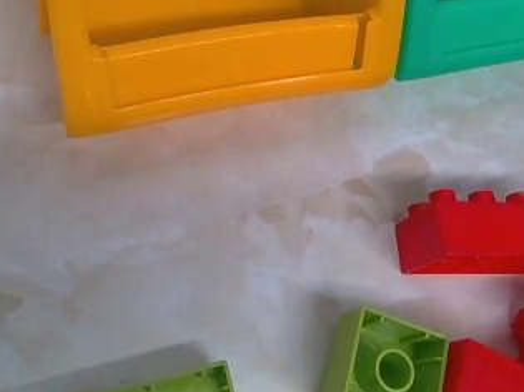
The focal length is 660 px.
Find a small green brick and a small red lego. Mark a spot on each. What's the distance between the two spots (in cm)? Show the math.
Small green brick: pixel (383, 379), depth: about 21.0 cm
Small red lego: pixel (446, 236), depth: about 21.9 cm
Gap in the image plane: about 5.0 cm
Depth gap = 21.9 - 21.0 = 0.9 cm
Total distance = sqrt(gap in the image plane^2 + depth gap^2) = sqrt(5.0^2 + 0.9^2) = 5.1 cm
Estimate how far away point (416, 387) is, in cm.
20.7
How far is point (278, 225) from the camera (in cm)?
23.9
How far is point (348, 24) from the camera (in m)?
0.230
